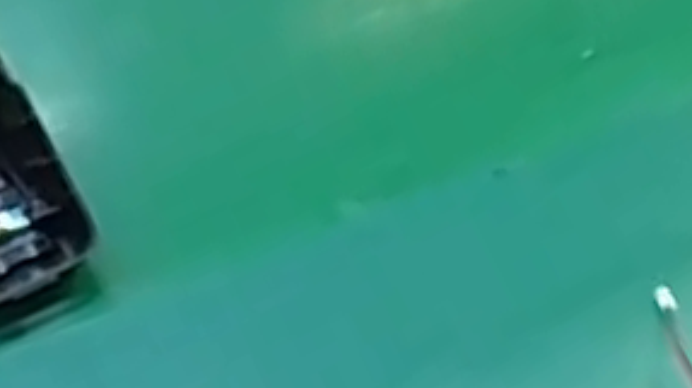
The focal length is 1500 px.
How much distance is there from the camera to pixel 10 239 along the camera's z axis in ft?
1.364

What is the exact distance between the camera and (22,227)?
16.42 inches

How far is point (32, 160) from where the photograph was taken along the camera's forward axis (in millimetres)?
422

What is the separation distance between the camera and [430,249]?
1.445 ft
